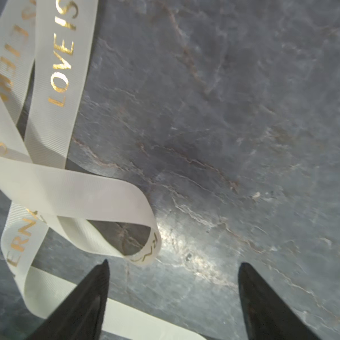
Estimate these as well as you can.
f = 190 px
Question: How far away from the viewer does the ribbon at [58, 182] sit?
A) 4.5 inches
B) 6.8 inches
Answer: A

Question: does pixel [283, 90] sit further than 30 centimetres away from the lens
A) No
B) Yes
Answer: A

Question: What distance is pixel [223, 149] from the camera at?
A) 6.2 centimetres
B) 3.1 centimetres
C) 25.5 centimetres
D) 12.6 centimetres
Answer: D

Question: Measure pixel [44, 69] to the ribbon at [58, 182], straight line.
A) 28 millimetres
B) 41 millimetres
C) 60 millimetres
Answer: C

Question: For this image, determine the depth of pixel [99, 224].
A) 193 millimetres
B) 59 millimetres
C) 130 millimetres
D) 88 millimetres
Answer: C

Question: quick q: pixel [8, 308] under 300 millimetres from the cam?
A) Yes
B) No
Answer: A

